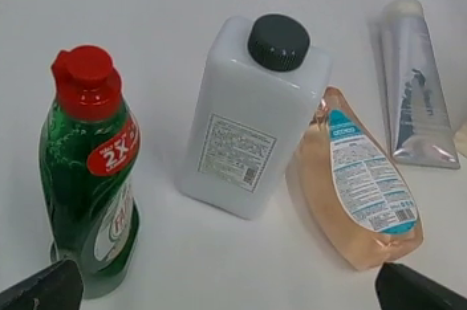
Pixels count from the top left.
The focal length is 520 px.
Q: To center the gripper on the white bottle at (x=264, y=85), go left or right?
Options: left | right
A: right
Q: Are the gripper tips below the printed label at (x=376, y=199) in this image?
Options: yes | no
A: yes
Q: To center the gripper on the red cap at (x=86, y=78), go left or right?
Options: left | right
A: left
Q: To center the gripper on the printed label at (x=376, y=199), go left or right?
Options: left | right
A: right
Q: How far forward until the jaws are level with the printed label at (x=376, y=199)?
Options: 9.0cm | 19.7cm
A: 19.7cm
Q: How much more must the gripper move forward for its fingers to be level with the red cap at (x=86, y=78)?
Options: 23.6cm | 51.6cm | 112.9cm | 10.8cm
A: 10.8cm
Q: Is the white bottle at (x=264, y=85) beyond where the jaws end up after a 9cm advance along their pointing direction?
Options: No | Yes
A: Yes
